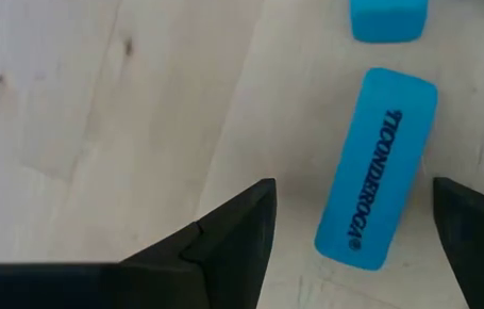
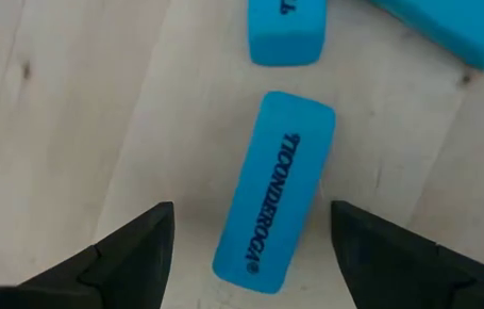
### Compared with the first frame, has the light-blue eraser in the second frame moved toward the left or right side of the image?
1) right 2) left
2) left

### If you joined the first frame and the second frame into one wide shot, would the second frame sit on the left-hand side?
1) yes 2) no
2) no

